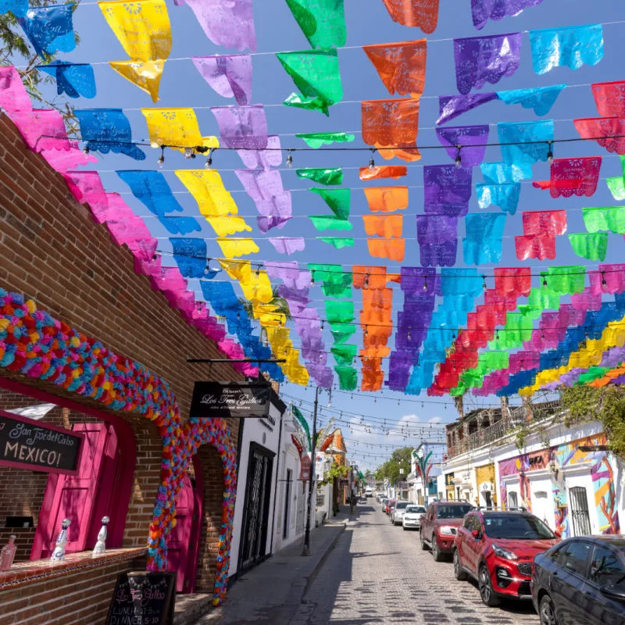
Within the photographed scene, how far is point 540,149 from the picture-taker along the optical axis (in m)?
5.34

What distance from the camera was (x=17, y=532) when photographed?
7375 millimetres

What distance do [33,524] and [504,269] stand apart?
9.16 metres

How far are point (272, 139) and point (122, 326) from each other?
9.59 feet

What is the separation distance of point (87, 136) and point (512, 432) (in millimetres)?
18953

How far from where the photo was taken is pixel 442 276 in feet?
26.6

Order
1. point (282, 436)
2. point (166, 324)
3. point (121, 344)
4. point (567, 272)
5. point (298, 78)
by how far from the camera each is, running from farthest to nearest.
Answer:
point (282, 436) > point (567, 272) > point (166, 324) > point (121, 344) > point (298, 78)

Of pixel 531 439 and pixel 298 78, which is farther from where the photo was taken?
pixel 531 439

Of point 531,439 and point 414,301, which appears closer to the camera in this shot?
point 414,301

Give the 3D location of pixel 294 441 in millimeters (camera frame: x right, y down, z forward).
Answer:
(-747, 5229, 18344)

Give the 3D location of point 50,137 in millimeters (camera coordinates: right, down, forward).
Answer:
(-2362, -1580, 4062)

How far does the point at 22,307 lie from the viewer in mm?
3770

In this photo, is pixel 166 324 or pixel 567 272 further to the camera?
pixel 567 272

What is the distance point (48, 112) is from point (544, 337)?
1025 centimetres

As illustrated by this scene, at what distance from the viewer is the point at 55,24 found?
4.05 m

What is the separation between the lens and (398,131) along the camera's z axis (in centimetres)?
512

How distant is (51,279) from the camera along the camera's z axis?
429cm

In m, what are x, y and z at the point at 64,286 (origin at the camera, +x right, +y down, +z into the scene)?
(-2.46, -0.26, 4.47)

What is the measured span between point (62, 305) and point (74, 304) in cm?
20

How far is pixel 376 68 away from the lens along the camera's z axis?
14.9ft

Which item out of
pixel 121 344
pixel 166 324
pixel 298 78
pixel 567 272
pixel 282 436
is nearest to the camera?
pixel 298 78

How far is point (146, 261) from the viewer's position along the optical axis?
6.04 metres

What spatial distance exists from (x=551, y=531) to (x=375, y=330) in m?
5.30
